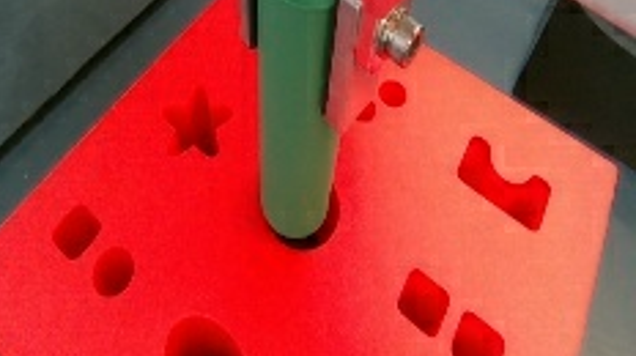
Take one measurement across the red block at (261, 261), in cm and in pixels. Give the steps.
True size ≈ 25.2 cm
Opposite edges: (20, 206), (581, 334)
Size in pixels = sqrt((581 - 20)^2 + (334 - 206)^2) = 575 px
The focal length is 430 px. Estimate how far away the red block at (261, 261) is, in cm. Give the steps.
Distance from the camera = focal length * true size / size in pixels = 430 * 25.2 / 575 = 18.8 cm
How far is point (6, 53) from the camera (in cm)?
27.0
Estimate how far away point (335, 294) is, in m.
0.18
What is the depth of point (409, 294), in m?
0.20
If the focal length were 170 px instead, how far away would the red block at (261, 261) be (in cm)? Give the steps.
Distance from the camera = focal length * true size / size in pixels = 170 * 25.2 / 575 = 7.5 cm
